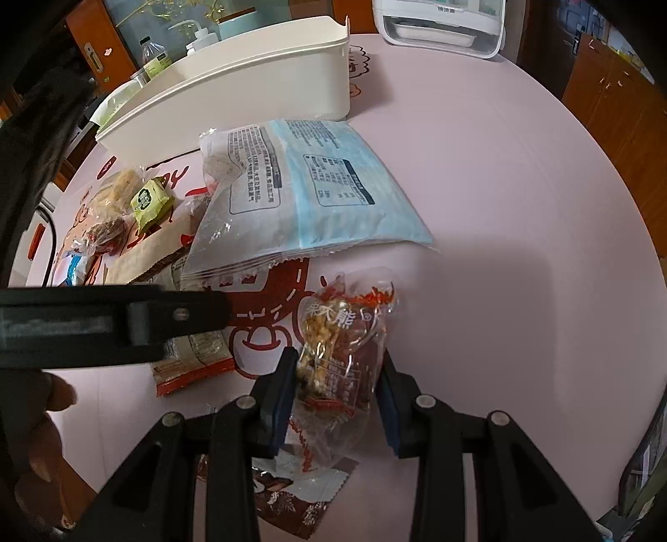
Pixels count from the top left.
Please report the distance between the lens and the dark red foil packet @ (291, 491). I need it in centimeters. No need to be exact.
about 10cm

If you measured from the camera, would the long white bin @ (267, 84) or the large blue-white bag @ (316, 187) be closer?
the large blue-white bag

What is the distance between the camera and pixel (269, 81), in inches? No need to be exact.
about 6in

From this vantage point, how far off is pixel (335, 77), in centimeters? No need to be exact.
about 16cm

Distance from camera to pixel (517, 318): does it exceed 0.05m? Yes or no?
yes

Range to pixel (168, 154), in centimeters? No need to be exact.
about 22cm

